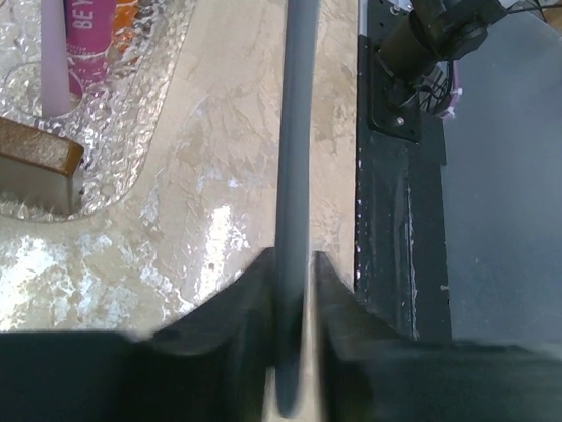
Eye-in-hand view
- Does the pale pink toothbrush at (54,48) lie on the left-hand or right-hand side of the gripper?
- Confirmed: left.
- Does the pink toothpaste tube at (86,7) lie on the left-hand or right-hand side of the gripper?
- Confirmed: left.
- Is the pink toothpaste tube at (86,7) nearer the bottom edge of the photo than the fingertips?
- No.
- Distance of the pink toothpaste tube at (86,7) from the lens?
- Estimated at 20.8 centimeters.
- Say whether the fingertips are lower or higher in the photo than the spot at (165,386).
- The fingertips are higher in the photo.
